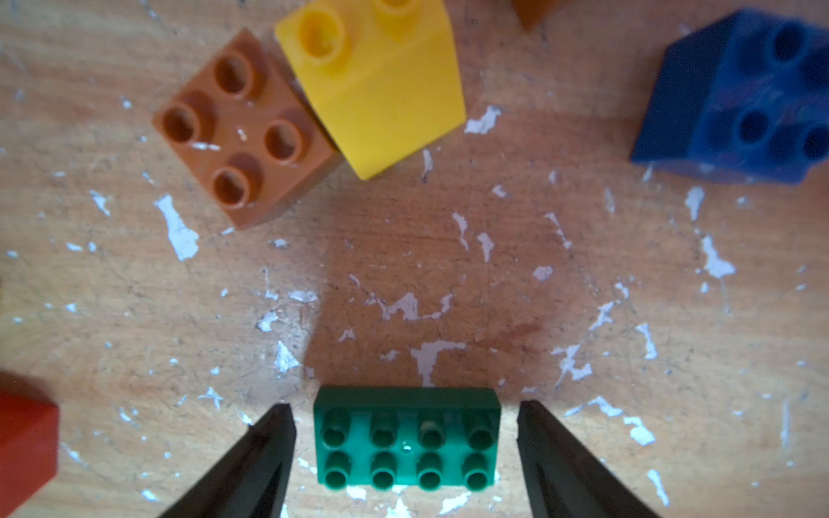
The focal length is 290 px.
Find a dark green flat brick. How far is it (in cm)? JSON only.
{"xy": [407, 442], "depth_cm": 9.8}
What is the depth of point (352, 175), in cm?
9.2
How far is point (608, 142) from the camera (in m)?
0.090
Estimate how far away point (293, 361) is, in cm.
10.5
